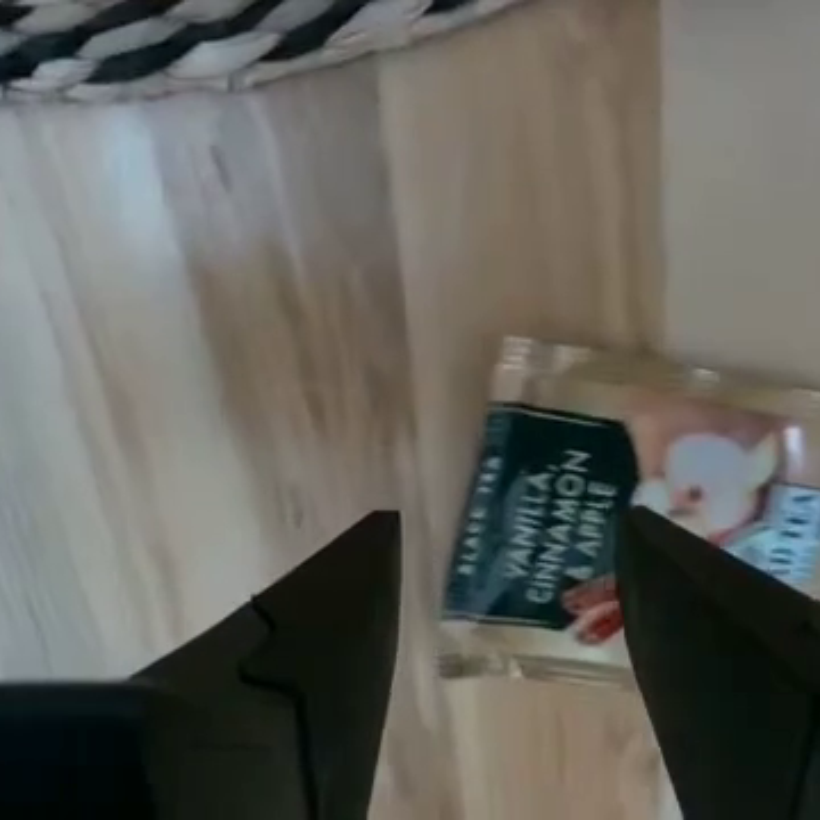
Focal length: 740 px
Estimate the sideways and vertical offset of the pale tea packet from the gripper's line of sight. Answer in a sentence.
Move 0.046 m to the right and 0.003 m up to align with the pale tea packet.
